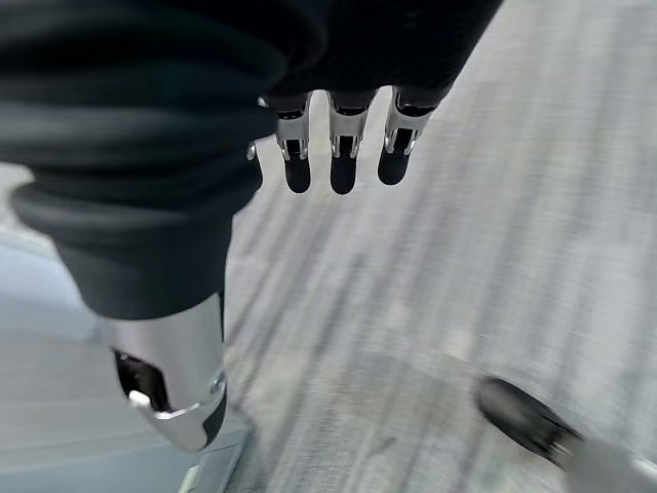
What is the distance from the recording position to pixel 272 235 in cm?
81.4

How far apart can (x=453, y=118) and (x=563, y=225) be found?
0.320 m

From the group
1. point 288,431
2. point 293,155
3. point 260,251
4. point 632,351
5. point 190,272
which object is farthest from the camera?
point 260,251

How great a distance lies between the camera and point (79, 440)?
1.168ft

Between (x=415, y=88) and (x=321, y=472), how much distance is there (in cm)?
66.9

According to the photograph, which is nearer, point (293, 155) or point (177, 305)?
point (177, 305)

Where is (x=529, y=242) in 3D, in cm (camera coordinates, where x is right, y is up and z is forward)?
(38.4, 3.5, 57.7)

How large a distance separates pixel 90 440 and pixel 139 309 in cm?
39.4

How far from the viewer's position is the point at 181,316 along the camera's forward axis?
0.310 feet

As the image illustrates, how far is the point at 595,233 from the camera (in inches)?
21.90

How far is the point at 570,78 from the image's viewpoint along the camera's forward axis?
65.5 centimetres

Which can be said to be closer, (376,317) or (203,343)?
(203,343)

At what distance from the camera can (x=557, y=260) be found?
557 mm

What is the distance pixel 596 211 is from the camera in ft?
1.855

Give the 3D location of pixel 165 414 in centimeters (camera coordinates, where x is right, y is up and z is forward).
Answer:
(-5.4, -5.5, 11.8)

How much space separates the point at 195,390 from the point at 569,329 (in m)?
0.614

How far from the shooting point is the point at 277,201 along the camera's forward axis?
0.841m

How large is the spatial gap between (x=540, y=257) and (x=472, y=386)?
0.832 ft

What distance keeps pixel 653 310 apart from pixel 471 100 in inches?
20.33

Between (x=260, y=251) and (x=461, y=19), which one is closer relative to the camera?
(x=461, y=19)

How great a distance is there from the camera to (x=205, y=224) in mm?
72

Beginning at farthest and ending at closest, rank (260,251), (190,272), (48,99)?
(260,251) > (190,272) > (48,99)

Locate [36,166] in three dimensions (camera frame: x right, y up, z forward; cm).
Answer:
(-5.3, 1.8, 6.2)
